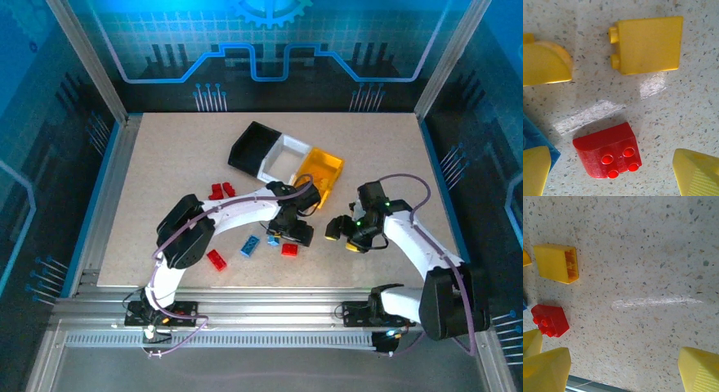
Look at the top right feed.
### The red lego at pixel (608, 150) — how wide is it in reality? I need it in mm. No need to be exact. Write numbers in words.
Forty-four millimetres

